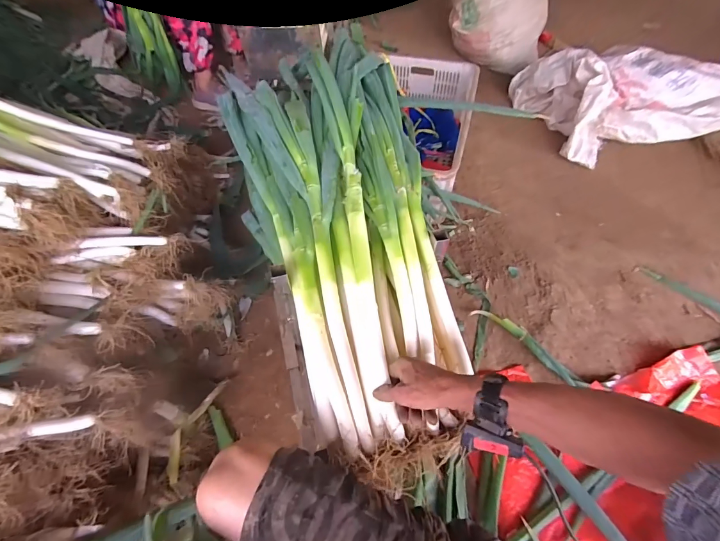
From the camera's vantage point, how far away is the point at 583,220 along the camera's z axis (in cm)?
109.1

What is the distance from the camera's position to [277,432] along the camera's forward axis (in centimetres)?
84.8

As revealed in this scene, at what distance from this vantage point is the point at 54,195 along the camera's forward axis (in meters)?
0.664

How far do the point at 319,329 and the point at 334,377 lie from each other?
74 mm

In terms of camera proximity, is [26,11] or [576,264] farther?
[26,11]

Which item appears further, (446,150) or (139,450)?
(446,150)

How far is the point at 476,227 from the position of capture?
46.02 inches

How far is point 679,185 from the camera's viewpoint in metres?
1.213

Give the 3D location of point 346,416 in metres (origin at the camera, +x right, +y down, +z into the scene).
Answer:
(-0.019, 0.209, 0.515)

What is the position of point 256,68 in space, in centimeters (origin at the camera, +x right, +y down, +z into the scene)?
(-38.3, -74.6, 132.9)

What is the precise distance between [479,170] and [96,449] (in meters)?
1.295

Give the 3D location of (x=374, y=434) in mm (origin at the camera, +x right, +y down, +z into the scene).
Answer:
(21, 237, 519)

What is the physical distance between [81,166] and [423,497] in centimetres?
96.5

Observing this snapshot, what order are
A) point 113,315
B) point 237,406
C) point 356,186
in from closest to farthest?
point 356,186 → point 113,315 → point 237,406

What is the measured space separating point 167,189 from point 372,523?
2.583 feet

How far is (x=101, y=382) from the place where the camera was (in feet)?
2.083

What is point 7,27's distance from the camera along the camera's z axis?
1.476 m

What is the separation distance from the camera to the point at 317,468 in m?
0.445

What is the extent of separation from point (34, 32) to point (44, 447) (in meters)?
2.138

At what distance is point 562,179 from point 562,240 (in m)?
0.285

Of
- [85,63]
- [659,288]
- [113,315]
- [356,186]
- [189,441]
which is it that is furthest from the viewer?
[85,63]

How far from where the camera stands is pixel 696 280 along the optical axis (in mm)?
1039

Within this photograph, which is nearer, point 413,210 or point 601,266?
point 413,210
